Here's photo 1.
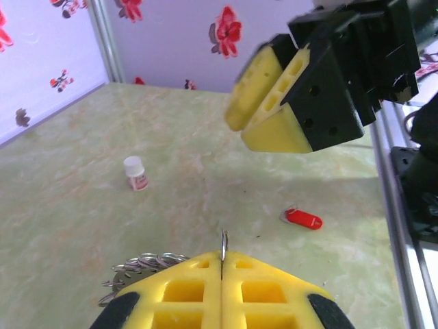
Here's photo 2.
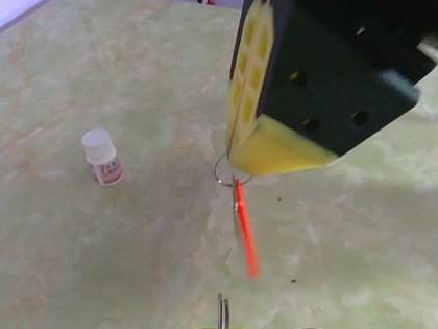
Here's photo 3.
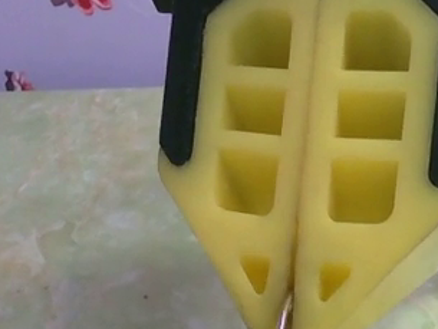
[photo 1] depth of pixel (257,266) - 78 millimeters
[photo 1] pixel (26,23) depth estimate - 575 millimeters
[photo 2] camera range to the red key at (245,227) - 351 millimeters
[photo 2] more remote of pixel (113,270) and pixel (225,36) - pixel (225,36)
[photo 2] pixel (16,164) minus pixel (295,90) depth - 299 millimeters
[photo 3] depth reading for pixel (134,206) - 471 millimeters
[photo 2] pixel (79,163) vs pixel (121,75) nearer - pixel (79,163)
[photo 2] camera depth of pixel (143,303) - 311 millimeters
